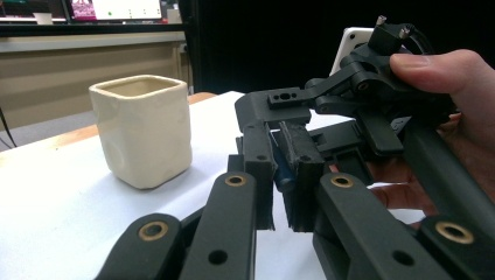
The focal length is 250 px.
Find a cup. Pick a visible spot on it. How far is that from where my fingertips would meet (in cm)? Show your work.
Where the fingertips would meet: at (270, 144), depth ~ 11.2 cm
Cup: at (141, 130), depth ~ 24.5 cm
Forward = object depth - fingertip depth = 24.5 - 11.2 = 13.3 cm
Right of the fingertips ~ -11.2 cm
Down from the fingertips ~ -1.2 cm
Distance = sqrt(forward**2 + right**2 + down**2) = sqrt(13.3**2 + (-11.2)**2 + (-1.2)**2) = 17.4 cm
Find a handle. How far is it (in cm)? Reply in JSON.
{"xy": [284, 175], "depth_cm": 8.5}
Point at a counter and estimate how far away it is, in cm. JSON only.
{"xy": [53, 204], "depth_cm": 25.9}
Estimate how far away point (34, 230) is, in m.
0.23
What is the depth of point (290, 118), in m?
0.14
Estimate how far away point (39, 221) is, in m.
0.24
